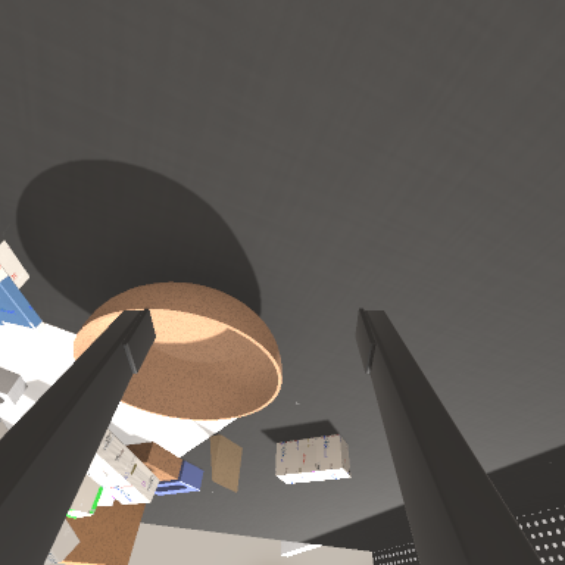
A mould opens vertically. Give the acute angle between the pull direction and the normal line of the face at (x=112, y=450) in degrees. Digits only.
90
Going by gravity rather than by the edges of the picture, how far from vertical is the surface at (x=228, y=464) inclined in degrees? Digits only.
0
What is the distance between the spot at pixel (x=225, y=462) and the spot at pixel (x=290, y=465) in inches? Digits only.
3.0
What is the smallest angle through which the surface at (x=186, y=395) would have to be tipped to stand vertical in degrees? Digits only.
20
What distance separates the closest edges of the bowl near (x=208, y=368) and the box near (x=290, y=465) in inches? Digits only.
6.5
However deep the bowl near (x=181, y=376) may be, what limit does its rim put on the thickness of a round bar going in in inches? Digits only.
5.1
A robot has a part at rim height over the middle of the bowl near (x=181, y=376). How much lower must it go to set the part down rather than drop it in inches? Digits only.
1.6
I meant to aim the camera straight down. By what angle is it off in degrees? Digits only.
43
